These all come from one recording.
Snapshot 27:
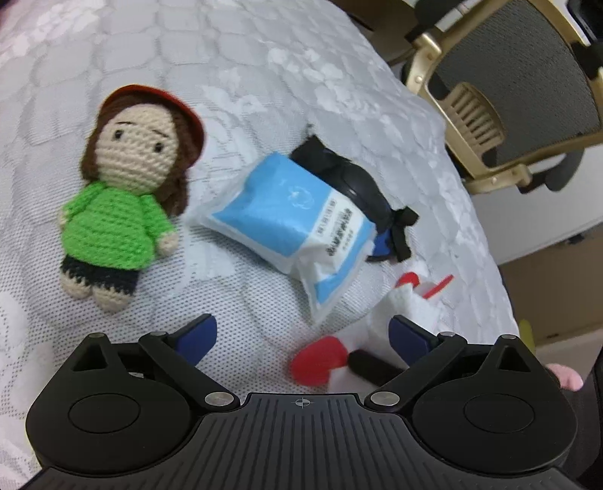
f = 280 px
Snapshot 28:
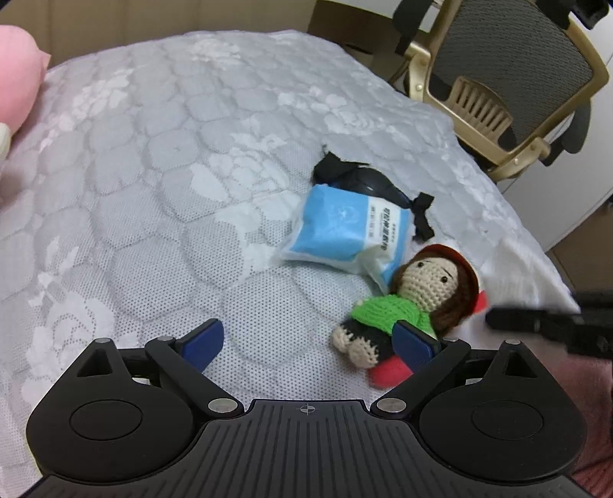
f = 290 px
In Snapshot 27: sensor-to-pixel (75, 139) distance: 0.15 metres
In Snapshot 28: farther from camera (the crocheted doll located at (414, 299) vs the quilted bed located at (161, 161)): The quilted bed
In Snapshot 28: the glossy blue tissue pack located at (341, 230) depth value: 0.23 metres
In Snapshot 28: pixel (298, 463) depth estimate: 0.04 metres
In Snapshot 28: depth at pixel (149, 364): 0.08 metres
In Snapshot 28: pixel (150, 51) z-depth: 0.41 metres
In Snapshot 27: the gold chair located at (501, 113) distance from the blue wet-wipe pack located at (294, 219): 0.72 metres
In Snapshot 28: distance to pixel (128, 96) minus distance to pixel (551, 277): 0.18 metres
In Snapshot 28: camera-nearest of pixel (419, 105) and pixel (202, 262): Pixel (202, 262)
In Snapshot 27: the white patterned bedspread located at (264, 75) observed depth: 0.28 metres
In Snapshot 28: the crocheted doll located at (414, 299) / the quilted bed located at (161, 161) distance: 0.28 metres
